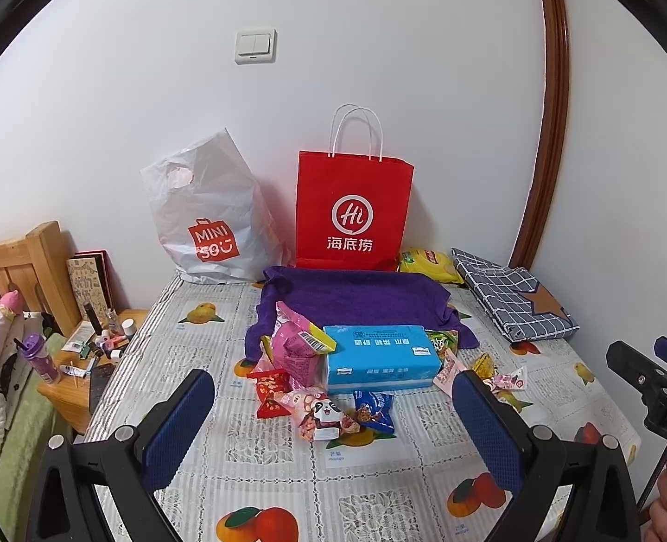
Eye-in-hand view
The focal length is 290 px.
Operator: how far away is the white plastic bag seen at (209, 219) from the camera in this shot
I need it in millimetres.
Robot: 495
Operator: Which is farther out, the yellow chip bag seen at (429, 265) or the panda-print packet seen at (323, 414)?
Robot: yellow chip bag
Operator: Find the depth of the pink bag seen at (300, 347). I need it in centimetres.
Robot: 34.0
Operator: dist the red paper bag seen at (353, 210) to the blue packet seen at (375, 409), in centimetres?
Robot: 38.4
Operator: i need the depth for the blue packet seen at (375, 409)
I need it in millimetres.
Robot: 324
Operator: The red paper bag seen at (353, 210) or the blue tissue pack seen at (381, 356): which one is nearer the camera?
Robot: blue tissue pack
